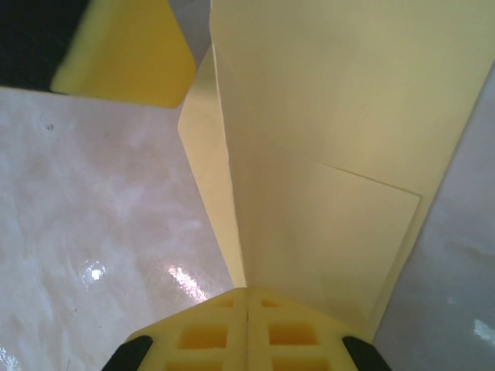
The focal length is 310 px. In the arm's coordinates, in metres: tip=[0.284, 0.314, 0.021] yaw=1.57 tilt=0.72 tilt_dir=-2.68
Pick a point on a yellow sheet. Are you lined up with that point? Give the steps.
Yellow sheet: at (348, 97)
Spot straight below the gripper: (262, 297)
Error right in the picture ≈ 0.033 m
Error up in the picture ≈ 0.066 m
Picture right, in the arm's axes = (cos(yaw), sin(yaw)) = (cos(1.57), sin(1.57)) = (0.001, 1.000)
Picture up, in the arm's axes = (-sin(yaw), cos(yaw)) = (-1.000, 0.001)
Move = error right × picture right + error up × picture up = 0.033 × (0.001, 1.000) + 0.066 × (-1.000, 0.001) = (-0.066, 0.033) m
Target = tip + move = (0.284, 0.314) + (-0.066, 0.033) = (0.218, 0.347) m
Length of the move = √((-0.066)² + 0.033²) = 0.074 m
Lined up (within 0.02 m)? 0.074 ≥ 0.02, so no
